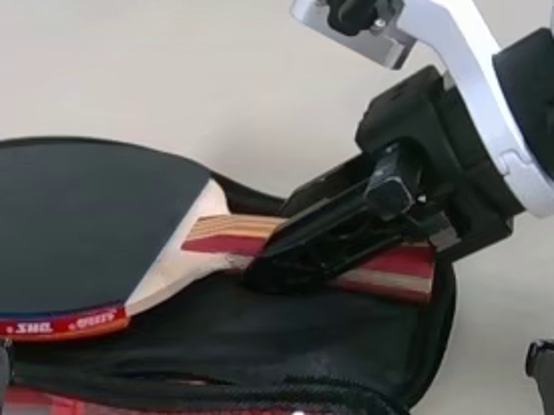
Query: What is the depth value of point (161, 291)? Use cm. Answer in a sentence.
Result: From the lens, point (161, 291) is about 30.6 centimeters away.
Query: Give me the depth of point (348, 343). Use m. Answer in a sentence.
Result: From where the picture was taken, point (348, 343) is about 0.301 meters away.
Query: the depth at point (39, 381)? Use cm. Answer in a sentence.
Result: Point (39, 381) is at a depth of 26.3 centimeters.
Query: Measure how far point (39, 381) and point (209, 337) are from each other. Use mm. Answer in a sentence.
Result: The distance from point (39, 381) to point (209, 337) is 70 millimeters.
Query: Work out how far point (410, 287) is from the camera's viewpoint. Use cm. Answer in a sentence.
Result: In this image, the depth of point (410, 287) is roughly 31.1 centimeters.
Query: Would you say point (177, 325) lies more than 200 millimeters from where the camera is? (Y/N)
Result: Y.
